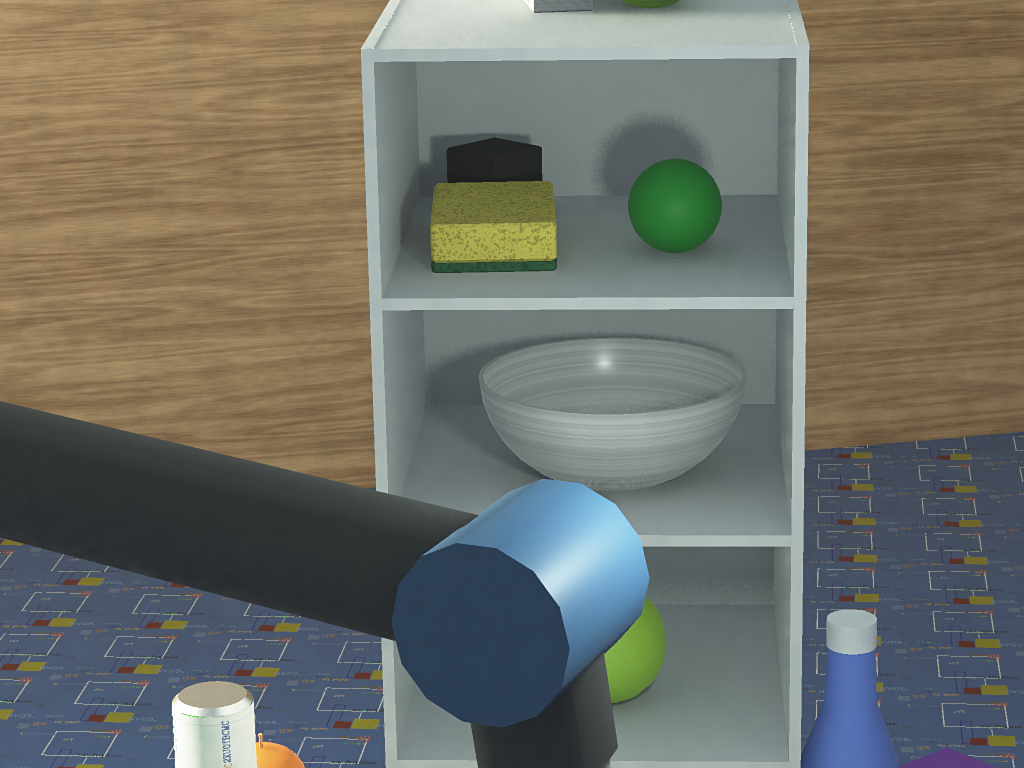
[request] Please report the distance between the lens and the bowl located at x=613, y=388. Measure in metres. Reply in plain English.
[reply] Its depth is about 1.81 m.
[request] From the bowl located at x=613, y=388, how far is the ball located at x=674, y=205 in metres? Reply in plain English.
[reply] ~0.18 m
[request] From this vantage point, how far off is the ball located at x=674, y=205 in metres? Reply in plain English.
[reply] Roughly 1.66 m.
